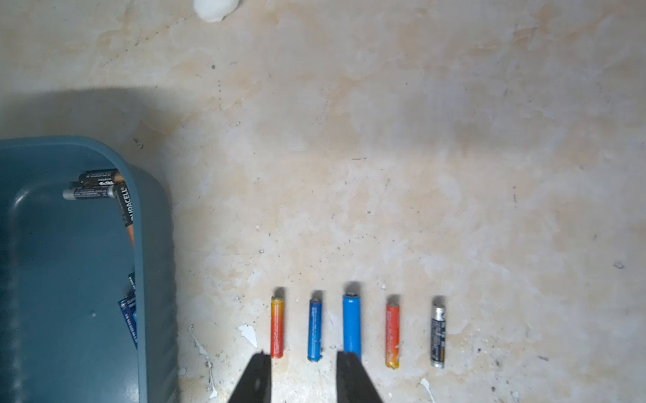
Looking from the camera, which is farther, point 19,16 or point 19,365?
point 19,16

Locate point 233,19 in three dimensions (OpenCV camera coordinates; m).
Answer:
(-0.078, -0.147, 0.253)

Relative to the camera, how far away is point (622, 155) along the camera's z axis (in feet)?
0.853

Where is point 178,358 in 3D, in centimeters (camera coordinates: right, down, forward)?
(-11.9, 12.0, 23.6)

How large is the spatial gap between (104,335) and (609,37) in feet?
1.526

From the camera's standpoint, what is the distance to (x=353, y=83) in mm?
254

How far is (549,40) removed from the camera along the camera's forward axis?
263mm

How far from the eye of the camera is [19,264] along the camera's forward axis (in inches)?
8.95

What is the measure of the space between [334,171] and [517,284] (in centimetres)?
16.1

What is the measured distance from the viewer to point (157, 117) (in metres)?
0.245

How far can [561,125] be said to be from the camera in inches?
10.21

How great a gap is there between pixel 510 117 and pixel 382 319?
0.180 meters

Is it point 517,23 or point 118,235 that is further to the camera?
point 517,23

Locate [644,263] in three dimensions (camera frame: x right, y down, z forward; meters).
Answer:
(0.239, 0.044, 0.256)

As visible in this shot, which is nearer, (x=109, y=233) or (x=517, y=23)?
(x=109, y=233)

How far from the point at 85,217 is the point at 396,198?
261 millimetres

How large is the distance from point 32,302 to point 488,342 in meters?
0.373

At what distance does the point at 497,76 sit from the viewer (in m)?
0.259

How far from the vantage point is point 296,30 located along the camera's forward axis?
254 mm

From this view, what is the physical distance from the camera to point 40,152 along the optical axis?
18.5 cm

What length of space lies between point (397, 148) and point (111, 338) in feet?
0.910
